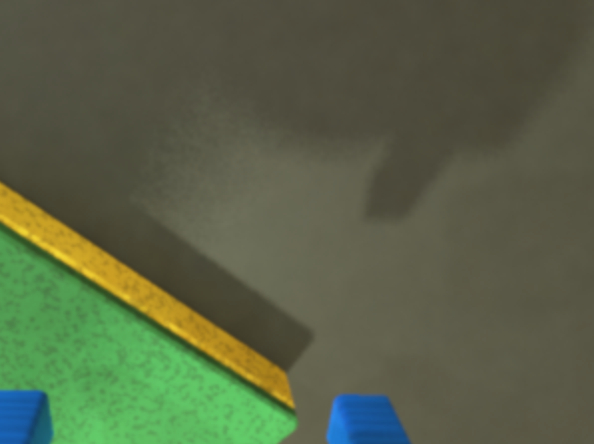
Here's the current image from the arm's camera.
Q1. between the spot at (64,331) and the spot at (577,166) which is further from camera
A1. The spot at (577,166).

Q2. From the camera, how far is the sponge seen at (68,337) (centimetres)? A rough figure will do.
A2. 12 cm.

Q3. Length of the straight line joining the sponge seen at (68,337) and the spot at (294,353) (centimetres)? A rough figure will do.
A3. 7 cm.

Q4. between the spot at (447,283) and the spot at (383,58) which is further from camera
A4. The spot at (447,283).

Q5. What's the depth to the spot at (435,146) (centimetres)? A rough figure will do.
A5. 15 cm.

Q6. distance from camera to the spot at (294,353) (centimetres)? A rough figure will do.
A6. 17 cm.

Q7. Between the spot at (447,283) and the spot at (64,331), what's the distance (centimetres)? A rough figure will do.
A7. 11 cm.

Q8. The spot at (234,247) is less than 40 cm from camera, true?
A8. Yes.

